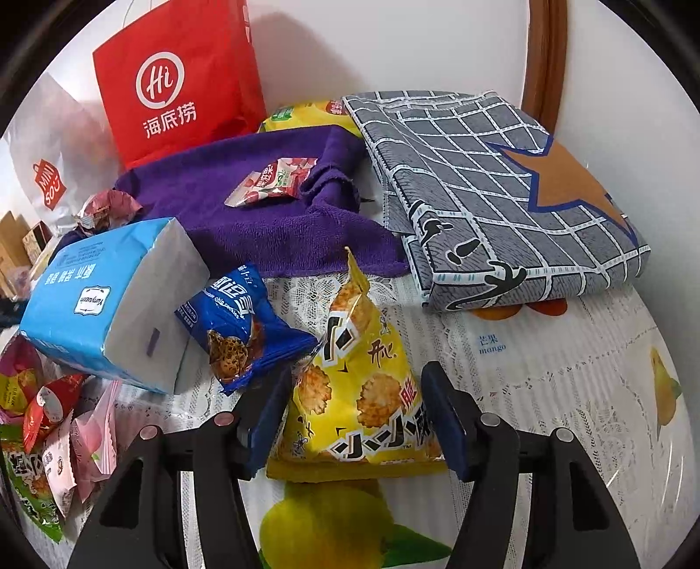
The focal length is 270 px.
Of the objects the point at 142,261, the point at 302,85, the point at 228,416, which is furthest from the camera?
the point at 302,85

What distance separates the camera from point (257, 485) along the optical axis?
0.290 feet

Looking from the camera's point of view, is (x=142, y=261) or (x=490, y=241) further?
(x=490, y=241)

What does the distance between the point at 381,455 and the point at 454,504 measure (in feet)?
0.143

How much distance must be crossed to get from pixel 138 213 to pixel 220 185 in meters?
0.110

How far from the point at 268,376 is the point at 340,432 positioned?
1.36 inches

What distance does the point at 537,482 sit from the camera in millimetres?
52

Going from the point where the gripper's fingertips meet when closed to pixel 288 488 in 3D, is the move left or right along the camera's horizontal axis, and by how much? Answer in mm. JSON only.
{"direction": "left", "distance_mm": 29}

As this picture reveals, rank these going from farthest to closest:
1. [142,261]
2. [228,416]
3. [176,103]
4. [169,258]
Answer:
[176,103]
[169,258]
[142,261]
[228,416]

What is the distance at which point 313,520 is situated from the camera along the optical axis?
0.080 meters

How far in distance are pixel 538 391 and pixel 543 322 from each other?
0.152 feet

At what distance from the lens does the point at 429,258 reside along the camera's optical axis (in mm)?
118

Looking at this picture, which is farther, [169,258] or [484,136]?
[484,136]

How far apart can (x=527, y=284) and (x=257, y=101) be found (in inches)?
15.76

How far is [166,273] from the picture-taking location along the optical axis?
115mm

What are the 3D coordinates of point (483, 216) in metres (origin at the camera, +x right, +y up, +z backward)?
(0.078, 0.049, -0.146)

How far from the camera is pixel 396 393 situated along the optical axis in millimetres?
89

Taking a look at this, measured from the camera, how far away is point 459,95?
284 mm

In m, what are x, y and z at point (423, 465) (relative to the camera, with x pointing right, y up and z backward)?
(0.027, -0.067, -0.090)

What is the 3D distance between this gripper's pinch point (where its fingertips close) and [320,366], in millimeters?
43

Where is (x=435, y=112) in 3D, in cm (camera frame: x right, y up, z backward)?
(10.2, 23.7, -27.5)

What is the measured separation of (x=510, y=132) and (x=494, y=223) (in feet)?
0.706

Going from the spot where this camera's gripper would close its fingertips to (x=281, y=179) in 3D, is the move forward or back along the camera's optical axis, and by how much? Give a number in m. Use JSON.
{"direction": "forward", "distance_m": 0.067}

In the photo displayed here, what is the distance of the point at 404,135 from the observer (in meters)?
0.208

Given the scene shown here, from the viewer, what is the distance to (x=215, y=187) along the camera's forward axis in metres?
0.241

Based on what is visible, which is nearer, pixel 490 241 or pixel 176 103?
pixel 490 241

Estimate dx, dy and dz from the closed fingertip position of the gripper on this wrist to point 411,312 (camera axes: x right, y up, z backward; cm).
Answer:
(2.9, 2.9, -1.4)
